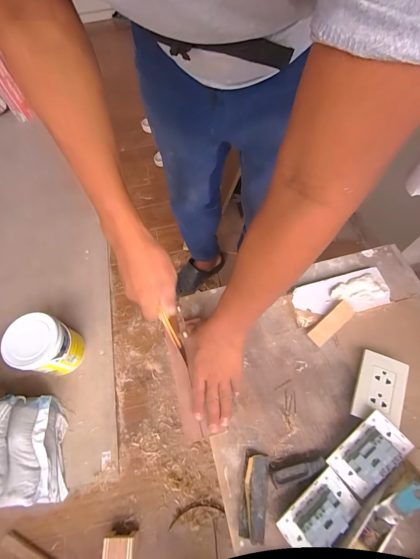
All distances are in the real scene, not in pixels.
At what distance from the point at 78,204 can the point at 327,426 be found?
1.488m

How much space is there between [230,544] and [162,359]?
560mm

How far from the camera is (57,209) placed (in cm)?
145.1

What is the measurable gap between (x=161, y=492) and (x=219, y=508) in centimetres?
18.1

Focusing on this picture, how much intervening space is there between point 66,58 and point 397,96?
0.315 meters

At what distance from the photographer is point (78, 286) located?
3.845 feet

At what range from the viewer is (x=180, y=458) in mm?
870

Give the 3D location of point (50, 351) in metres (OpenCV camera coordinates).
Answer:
(-0.488, 0.221, 0.836)

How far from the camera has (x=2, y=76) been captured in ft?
4.815

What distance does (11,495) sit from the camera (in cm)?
75.2

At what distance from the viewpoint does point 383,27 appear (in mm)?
125

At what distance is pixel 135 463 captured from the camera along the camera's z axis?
2.849 feet

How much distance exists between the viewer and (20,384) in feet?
3.288

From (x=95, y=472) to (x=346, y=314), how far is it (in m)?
0.883

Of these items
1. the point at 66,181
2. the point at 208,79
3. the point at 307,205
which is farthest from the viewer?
the point at 66,181

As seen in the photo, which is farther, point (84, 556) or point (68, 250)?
point (68, 250)

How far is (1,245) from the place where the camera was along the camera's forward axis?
1.324 m

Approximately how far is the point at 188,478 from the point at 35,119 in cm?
198.9

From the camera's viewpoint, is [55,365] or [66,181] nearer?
[55,365]

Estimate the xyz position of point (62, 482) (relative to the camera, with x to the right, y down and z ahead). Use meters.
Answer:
(-0.453, 0.626, 0.841)

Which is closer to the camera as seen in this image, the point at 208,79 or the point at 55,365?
the point at 208,79

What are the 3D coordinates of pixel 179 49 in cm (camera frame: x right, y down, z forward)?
(-3.5, -26.5, 31.4)

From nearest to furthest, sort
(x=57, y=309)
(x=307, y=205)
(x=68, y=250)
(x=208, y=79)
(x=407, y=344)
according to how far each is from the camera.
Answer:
(x=307, y=205) → (x=208, y=79) → (x=407, y=344) → (x=57, y=309) → (x=68, y=250)
